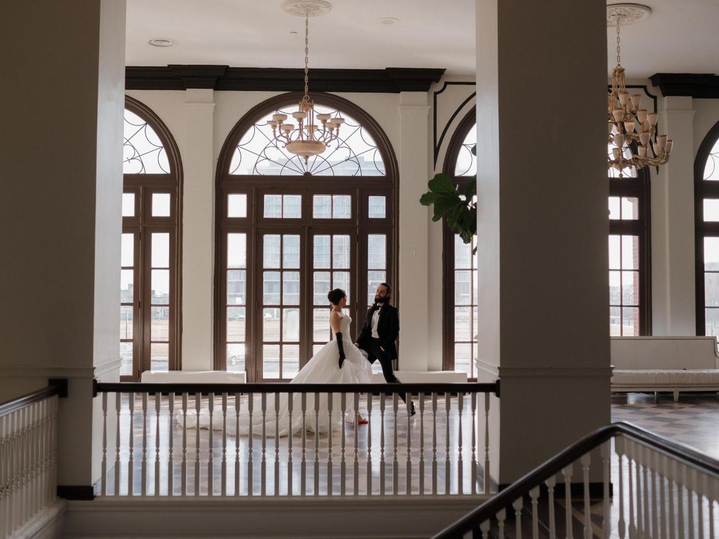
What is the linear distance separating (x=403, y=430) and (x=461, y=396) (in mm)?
2356

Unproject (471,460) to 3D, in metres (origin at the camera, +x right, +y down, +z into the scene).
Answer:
(0.81, 1.37, 5.19)

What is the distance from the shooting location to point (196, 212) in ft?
34.3

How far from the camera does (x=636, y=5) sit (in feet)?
26.5

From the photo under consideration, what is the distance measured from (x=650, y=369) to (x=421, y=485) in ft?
20.2

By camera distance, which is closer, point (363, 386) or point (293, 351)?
point (363, 386)

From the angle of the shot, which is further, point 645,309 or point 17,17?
point 645,309

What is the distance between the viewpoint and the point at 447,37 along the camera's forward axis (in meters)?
9.24

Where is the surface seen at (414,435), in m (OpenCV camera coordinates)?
(0.55, 1.66, 7.22)

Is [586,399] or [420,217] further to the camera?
[420,217]

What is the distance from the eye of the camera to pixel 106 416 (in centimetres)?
522

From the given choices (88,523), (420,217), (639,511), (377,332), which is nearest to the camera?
(639,511)

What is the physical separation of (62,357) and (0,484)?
43.7 inches

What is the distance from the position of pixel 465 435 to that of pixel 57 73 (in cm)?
494

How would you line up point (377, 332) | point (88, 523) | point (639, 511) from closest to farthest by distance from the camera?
point (639, 511), point (88, 523), point (377, 332)

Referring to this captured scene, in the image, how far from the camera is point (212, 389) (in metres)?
5.18

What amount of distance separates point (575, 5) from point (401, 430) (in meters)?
4.43

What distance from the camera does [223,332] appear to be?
34.8ft

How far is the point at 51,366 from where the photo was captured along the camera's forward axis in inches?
203

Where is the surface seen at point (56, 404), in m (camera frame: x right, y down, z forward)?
(-2.15, 0.96, 5.12)

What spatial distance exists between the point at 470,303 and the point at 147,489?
6481 millimetres

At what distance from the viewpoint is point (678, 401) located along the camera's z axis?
32.0ft

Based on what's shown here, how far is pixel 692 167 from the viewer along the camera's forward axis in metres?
10.9
